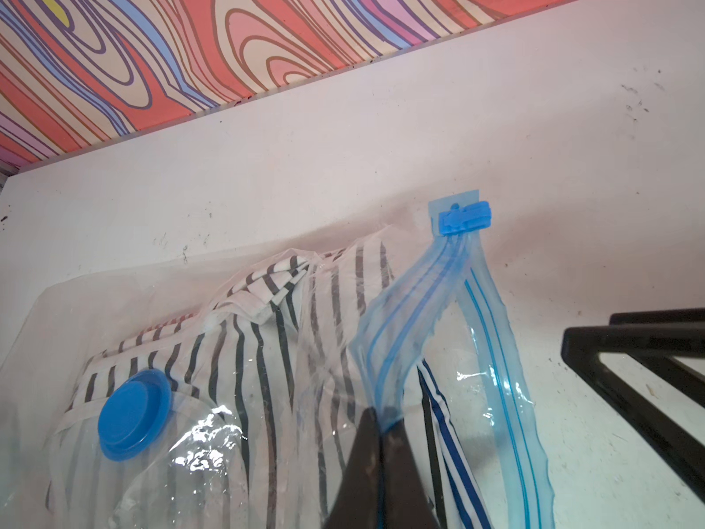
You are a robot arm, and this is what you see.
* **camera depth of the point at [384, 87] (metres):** 0.362
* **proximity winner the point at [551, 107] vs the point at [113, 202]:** point at [551, 107]
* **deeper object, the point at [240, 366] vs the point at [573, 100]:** point at [573, 100]
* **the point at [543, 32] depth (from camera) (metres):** 0.336
